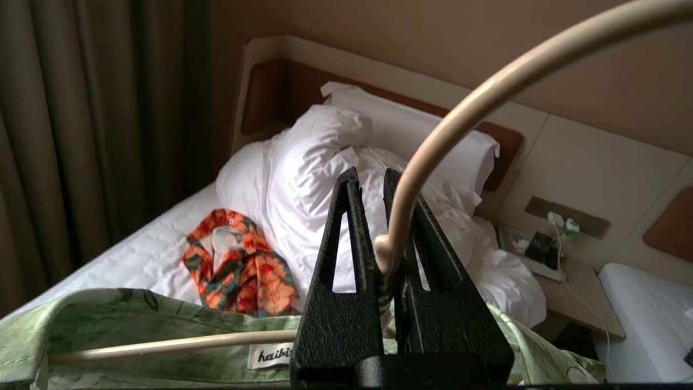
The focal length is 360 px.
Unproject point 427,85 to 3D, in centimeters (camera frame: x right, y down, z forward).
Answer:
(35.2, -47.8, 157.7)

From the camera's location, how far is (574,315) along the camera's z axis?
1.379 m

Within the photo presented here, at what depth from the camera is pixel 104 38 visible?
1461 millimetres

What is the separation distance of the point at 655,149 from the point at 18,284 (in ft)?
8.289

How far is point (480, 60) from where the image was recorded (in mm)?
1489

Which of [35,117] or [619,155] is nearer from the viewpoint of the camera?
[35,117]

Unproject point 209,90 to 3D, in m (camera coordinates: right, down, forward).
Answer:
(-0.744, -0.567, 1.956)

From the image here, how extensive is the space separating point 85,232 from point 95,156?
0.336 meters

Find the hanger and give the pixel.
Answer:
[434, 142]

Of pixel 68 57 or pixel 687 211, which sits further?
pixel 687 211

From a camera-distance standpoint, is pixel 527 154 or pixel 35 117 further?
pixel 527 154

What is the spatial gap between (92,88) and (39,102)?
0.695 feet

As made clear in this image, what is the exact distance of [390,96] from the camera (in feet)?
4.663

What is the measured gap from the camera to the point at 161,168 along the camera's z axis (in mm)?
1881

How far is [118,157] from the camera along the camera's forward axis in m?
1.650

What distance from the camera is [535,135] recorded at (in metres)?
1.542

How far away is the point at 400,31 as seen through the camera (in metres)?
1.527

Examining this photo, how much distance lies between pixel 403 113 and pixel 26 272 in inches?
61.81
